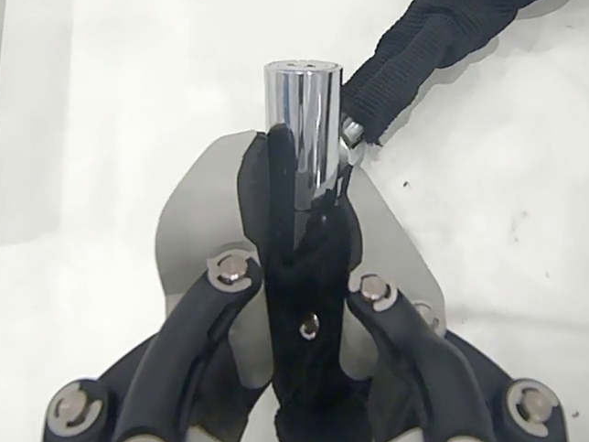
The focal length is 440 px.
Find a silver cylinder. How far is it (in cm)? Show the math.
Location: (303, 92)
Opposite edges: (303, 60), (303, 214)
Size in pixels = 214 - 60 = 154 px
True size ≈ 3.9 cm
Depth = focal length · true size / size in pixels = 440 · 3.9 / 154 = 11.1 cm
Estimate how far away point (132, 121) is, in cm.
15.7
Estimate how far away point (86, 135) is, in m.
0.159
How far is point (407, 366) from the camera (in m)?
0.075
